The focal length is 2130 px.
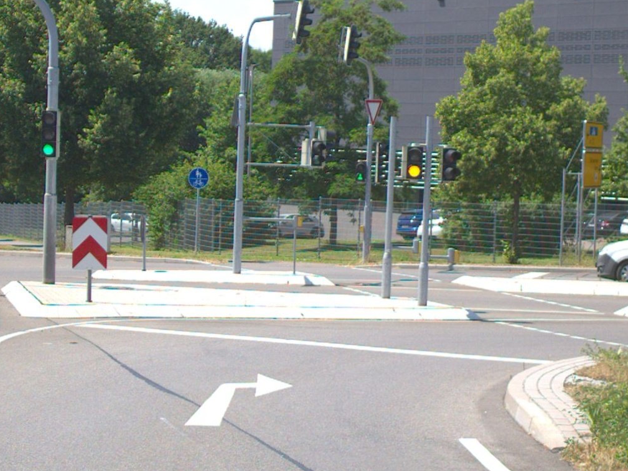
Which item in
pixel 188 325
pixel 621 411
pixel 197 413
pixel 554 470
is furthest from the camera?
pixel 188 325

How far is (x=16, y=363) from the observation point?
801 inches

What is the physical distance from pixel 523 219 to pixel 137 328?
1887 inches

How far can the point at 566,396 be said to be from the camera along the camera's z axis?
53.1 feet

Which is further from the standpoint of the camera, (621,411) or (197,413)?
(197,413)

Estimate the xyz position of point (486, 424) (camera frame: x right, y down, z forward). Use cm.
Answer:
(123, 134, 1527)

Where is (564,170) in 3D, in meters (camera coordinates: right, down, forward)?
(7.06, -1.82, 60.61)

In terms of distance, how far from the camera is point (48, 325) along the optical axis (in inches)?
1071

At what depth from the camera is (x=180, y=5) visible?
7140cm

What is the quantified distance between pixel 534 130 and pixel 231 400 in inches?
1753

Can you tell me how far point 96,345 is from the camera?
23.6 metres

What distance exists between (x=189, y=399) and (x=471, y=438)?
337 centimetres

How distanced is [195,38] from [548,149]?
16.4m

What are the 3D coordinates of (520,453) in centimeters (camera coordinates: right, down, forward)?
(129, 136, 1344)

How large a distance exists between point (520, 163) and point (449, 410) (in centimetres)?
4536

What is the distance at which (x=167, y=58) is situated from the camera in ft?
238

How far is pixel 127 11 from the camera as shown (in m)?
70.2

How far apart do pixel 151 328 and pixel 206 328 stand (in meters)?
0.70

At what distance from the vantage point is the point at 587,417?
47.9ft

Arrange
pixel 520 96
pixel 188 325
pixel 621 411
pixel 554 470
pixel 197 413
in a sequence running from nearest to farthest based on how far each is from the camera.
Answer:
pixel 554 470, pixel 621 411, pixel 197 413, pixel 188 325, pixel 520 96

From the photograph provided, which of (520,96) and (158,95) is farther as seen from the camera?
(158,95)

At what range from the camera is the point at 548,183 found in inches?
2418

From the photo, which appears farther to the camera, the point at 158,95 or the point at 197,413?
the point at 158,95
